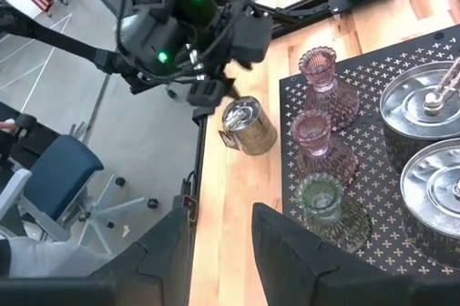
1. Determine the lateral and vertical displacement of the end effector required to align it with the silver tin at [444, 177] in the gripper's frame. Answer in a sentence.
You'd move 173 mm to the right and 27 mm down.
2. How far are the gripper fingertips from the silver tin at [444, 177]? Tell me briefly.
203 mm from the fingertips.
